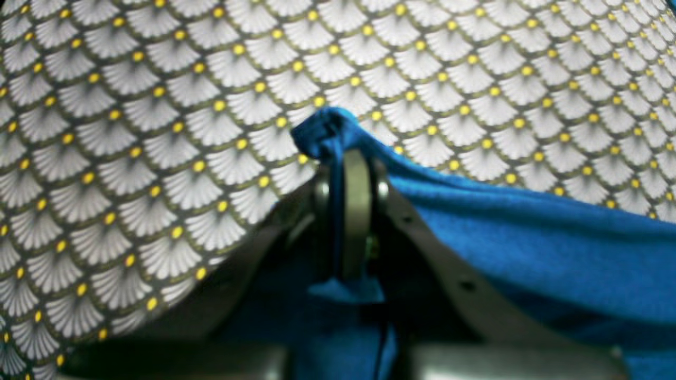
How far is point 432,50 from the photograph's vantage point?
7.90 inches

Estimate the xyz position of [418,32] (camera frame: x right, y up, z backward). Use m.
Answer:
(0.053, 0.113, -0.201)

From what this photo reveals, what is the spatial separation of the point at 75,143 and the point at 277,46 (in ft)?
0.445

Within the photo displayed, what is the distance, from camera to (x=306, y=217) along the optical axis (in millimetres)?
90

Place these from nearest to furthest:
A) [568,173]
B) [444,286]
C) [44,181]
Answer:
[444,286]
[44,181]
[568,173]

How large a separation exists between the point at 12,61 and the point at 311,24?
188 mm

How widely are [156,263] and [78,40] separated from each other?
0.151 metres

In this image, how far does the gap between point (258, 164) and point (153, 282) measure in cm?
8.7

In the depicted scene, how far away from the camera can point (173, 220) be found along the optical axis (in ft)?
0.541

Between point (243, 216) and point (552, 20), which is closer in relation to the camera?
point (243, 216)

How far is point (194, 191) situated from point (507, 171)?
20.1 cm

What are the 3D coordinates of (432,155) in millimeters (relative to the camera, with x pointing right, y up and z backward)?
(59, 25, -190)

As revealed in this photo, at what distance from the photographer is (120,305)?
0.155 meters

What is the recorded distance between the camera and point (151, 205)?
0.542ft

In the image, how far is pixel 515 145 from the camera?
0.648 feet

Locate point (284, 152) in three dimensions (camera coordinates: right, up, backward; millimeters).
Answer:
(-37, 25, -179)

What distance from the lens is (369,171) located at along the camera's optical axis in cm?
10.4

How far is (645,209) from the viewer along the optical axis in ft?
0.662

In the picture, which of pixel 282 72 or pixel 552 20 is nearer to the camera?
pixel 282 72

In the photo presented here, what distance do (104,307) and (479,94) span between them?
0.265m

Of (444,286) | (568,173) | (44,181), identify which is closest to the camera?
(444,286)

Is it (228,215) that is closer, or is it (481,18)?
(228,215)

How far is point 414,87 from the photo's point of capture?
196mm
